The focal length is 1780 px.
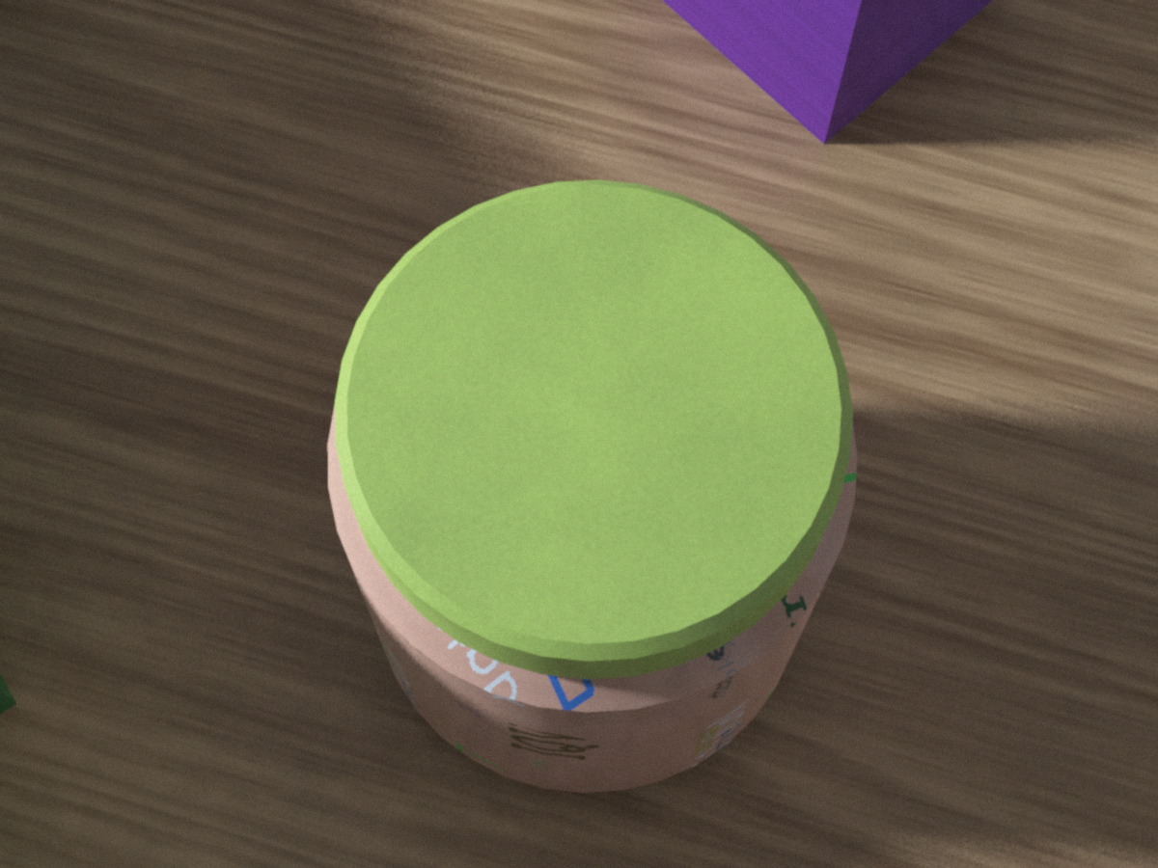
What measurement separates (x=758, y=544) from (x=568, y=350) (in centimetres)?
4.1

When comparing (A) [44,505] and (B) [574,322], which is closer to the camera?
(B) [574,322]

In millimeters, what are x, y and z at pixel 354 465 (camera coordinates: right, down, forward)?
(-33, 5, 259)

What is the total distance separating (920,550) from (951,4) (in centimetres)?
11.9

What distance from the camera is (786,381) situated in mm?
264

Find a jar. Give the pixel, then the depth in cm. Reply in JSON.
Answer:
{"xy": [592, 478], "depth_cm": 25.8}

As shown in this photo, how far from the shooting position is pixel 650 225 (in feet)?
0.897

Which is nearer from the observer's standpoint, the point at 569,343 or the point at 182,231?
the point at 569,343

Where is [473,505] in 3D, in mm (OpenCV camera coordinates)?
(-15, 10, 257)

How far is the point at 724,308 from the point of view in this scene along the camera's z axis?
26.8 centimetres

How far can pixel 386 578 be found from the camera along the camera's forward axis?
10.63 inches

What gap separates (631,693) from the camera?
26.5 cm

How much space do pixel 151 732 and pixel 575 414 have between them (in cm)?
12.9

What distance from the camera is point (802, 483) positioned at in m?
0.258

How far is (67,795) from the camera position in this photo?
337 mm

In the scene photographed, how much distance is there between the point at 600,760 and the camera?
30.3 centimetres

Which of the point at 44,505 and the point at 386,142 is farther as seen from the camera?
the point at 386,142

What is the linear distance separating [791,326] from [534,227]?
0.139 ft
